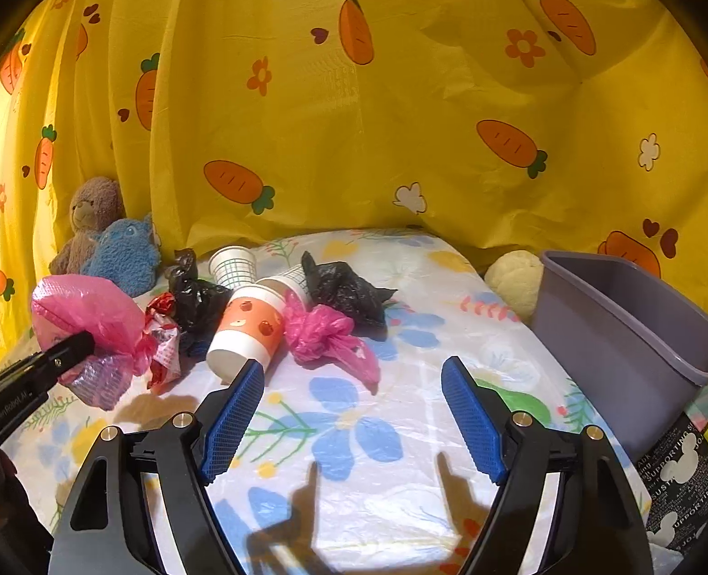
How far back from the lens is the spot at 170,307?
25.1 cm
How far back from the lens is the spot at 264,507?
13.3 cm
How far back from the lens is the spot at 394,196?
44.8 cm
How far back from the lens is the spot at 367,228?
52.3 cm
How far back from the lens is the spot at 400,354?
26.0 cm
